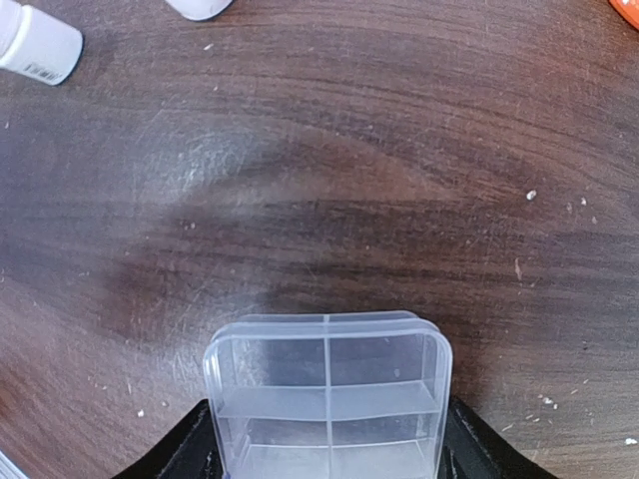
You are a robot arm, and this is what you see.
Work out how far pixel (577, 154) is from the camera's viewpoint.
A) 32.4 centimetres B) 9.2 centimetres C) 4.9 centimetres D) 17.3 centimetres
B
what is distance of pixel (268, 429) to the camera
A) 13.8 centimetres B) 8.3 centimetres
B
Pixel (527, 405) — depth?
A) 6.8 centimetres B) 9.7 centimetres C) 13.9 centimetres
B
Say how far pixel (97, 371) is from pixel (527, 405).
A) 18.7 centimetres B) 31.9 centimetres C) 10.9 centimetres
A
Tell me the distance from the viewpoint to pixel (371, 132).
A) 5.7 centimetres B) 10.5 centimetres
B
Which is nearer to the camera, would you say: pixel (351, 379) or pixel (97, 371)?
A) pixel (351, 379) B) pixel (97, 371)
A
